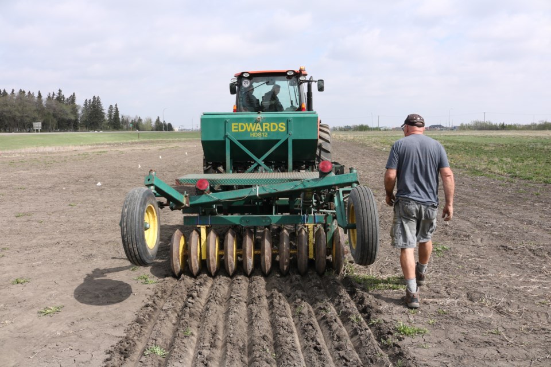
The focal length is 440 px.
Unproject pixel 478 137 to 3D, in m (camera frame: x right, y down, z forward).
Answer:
(26.76, -6.08, 58.44)

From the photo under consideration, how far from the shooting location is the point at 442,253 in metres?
6.17

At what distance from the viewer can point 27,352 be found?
3594mm

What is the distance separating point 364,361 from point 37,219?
25.5ft

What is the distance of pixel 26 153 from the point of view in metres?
30.0

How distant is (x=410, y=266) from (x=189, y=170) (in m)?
15.2

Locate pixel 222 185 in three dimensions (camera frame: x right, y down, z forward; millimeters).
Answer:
(-698, 27, 5902)

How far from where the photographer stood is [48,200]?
11.0 meters

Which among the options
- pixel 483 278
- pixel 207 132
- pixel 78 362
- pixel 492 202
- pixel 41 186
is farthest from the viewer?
pixel 41 186

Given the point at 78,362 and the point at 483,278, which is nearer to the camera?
the point at 78,362

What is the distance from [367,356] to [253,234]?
2.46m

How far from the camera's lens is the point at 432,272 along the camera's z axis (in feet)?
17.8

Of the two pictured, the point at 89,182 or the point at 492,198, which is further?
the point at 89,182

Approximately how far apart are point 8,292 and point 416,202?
4568mm

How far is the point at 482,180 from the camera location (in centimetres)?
1404

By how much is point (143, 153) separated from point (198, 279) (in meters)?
26.4

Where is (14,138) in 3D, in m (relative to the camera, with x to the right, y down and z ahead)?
(-26.77, -4.61, 45.50)

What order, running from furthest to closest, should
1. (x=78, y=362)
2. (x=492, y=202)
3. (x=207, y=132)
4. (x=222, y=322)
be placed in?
(x=492, y=202) > (x=207, y=132) > (x=222, y=322) > (x=78, y=362)

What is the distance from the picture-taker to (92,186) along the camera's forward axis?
13461 millimetres

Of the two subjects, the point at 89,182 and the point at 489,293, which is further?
the point at 89,182

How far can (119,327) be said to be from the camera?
404cm

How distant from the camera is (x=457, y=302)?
175 inches

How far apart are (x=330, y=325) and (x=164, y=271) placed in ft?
8.61
